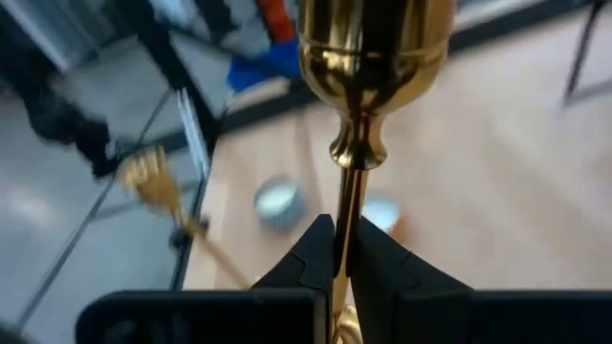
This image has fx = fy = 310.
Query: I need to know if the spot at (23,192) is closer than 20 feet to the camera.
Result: yes
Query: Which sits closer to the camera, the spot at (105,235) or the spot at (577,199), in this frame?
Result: the spot at (577,199)
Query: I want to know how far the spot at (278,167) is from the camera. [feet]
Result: 1.6 feet
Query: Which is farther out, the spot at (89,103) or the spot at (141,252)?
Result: the spot at (89,103)
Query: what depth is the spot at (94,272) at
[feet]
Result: 5.7 feet
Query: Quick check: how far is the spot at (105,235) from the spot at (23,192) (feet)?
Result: 5.5 feet
